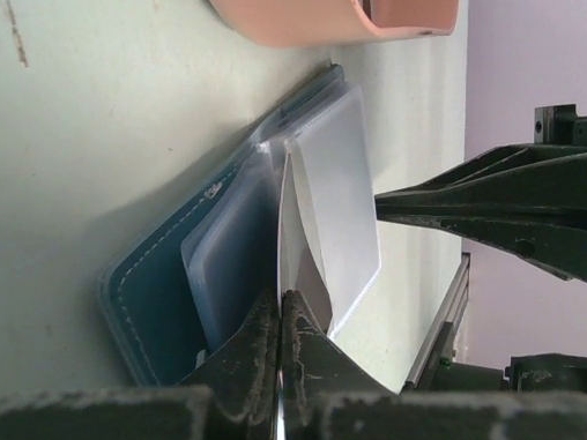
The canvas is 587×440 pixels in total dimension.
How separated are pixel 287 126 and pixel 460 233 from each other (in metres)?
0.102

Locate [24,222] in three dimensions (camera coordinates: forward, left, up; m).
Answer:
(0.091, 0.050, 0.000)

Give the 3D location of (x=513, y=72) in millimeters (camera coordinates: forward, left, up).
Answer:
(665, -290, 195)

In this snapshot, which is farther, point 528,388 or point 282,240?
point 528,388

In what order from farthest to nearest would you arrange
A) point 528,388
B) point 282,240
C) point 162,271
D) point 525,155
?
point 528,388
point 525,155
point 282,240
point 162,271

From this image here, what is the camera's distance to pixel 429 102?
430 mm

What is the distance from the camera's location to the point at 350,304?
21.5 cm

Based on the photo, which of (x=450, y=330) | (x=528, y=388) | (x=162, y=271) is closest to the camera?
(x=162, y=271)

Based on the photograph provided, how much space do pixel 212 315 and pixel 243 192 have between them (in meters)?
0.038

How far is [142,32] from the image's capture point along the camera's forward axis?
117 millimetres

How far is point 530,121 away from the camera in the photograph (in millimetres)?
670

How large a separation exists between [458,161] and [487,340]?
0.317m

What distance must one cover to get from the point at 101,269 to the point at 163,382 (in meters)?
0.034

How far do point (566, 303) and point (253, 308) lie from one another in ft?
2.339

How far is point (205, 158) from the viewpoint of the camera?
0.141m

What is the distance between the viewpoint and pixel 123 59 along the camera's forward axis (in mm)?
112

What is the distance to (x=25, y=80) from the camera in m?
0.090

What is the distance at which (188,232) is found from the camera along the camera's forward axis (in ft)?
0.419

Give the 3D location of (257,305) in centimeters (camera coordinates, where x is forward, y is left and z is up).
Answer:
(12.7, 0.9, -2.2)

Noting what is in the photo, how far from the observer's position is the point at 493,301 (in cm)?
75.3

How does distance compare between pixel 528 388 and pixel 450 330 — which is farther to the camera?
pixel 450 330

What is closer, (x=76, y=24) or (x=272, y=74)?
(x=76, y=24)
